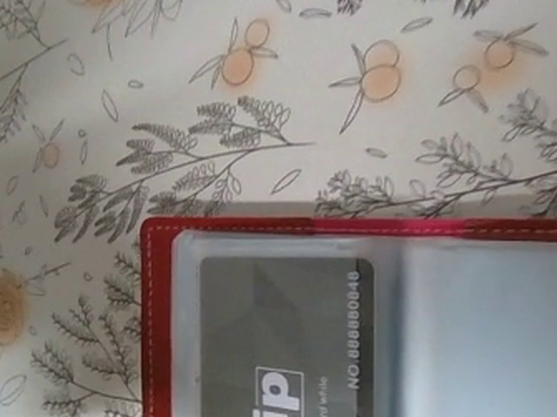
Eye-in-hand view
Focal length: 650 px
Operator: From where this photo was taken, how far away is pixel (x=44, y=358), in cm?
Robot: That's 24.0 cm.
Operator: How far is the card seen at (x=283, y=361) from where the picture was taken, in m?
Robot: 0.159 m, roughly.
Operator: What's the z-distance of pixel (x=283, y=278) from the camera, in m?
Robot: Pixel (x=283, y=278) sits about 0.162 m away.
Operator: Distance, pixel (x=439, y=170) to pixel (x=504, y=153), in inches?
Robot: I get 0.6 in.
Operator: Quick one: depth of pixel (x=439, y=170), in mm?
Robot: Pixel (x=439, y=170) sits about 154 mm away.
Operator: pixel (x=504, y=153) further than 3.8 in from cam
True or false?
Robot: true
